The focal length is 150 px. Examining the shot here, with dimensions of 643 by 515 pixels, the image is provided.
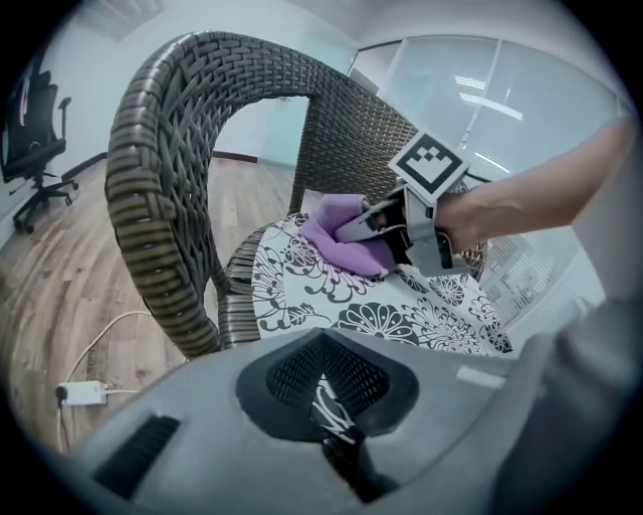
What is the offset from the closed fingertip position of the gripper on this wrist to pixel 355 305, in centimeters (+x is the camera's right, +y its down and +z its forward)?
(2.2, -0.8, 2.6)

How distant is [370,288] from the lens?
16.0 centimetres

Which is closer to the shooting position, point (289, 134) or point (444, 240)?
point (444, 240)

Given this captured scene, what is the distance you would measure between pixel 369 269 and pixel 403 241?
6.0cm

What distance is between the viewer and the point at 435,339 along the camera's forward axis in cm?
12.7

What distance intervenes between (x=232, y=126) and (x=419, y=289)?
7.937 ft

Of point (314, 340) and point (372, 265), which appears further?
point (372, 265)

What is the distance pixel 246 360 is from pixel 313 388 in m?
0.06

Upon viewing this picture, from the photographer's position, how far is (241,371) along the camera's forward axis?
0.171 ft

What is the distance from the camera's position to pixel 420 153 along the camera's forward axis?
0.12 metres

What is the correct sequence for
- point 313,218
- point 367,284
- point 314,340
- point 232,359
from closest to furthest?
point 232,359 → point 314,340 → point 367,284 → point 313,218

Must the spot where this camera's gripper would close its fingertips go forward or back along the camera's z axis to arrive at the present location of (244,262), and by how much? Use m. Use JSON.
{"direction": "forward", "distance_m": 0.029}

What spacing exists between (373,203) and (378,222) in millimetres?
201

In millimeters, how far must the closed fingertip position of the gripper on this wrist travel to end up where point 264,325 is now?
54

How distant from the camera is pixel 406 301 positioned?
161mm

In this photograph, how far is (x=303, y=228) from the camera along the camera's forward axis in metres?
0.20

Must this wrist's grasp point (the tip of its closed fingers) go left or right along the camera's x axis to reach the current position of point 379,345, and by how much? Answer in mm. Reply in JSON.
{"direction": "right", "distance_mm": 25}

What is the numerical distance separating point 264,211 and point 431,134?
990 mm

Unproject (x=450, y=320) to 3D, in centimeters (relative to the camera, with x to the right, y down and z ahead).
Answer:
(17.1, 8.5, 15.9)

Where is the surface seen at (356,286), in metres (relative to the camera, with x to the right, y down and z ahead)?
(0.035, 0.031, 0.156)

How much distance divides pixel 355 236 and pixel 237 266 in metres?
0.14

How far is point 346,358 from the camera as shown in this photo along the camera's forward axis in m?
0.08

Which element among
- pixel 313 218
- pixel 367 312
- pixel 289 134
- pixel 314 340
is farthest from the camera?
pixel 289 134

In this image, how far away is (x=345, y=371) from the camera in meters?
0.08

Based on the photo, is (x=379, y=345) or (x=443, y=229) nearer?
(x=379, y=345)

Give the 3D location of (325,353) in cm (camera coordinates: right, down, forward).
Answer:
(0.2, 7.1, 10.1)

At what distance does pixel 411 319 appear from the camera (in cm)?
14.2
